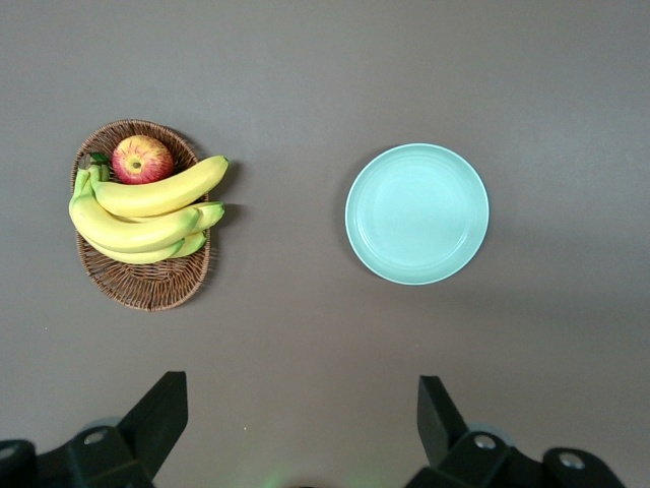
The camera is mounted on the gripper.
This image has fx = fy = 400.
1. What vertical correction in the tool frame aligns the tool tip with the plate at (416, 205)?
8.8 cm up.
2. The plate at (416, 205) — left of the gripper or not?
No.
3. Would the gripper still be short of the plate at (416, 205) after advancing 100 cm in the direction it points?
No.
